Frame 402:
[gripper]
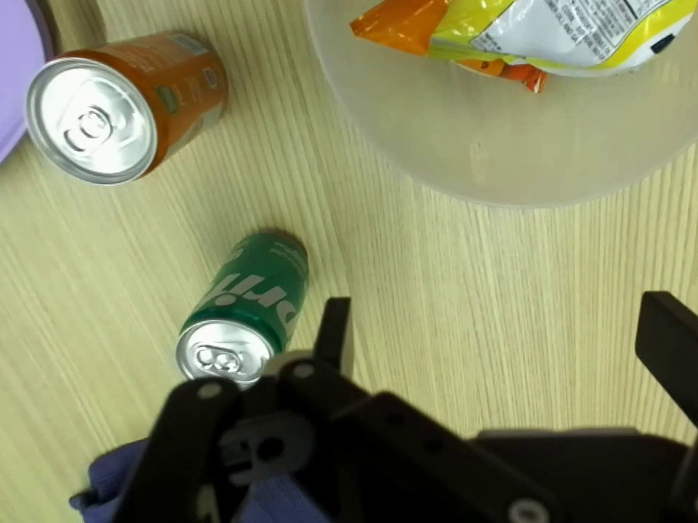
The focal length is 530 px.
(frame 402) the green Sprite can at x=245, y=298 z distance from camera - 29.0 cm.
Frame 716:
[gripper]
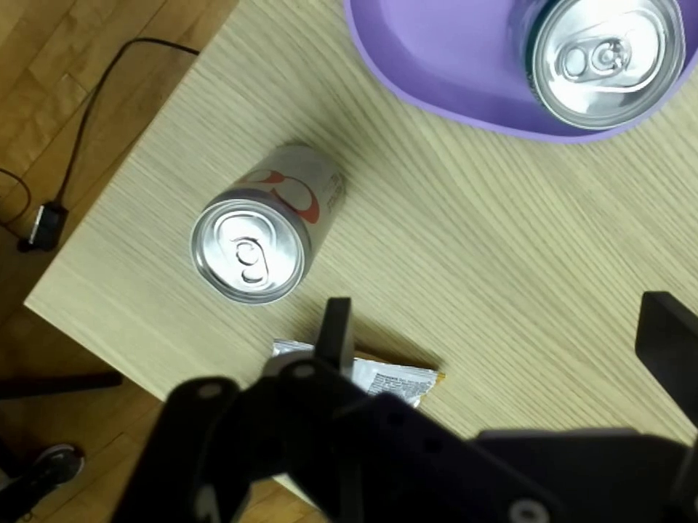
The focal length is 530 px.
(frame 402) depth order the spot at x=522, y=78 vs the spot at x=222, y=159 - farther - The spot at x=222, y=159.
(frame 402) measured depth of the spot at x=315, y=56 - 30.6 cm.
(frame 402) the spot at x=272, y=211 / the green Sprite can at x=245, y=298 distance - 8.3 cm.
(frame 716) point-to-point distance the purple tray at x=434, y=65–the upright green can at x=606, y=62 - 12.6 cm.
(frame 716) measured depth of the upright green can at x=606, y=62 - 18.4 cm.
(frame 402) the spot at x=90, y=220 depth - 36.9 cm.
